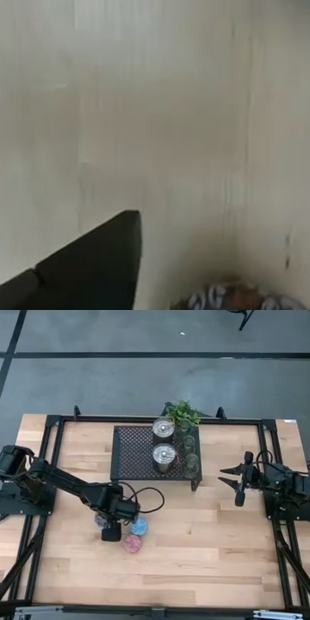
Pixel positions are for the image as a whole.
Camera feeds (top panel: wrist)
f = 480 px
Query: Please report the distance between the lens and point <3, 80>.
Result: Its depth is about 13.1 cm.
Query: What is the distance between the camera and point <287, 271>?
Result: Its depth is about 13.5 cm.
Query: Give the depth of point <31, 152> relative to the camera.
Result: About 13.5 cm.
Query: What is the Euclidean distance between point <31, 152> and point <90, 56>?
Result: It's about 3.2 cm.
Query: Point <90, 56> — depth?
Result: 12.6 cm, roughly.
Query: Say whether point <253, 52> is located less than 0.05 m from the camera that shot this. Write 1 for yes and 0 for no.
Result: 0
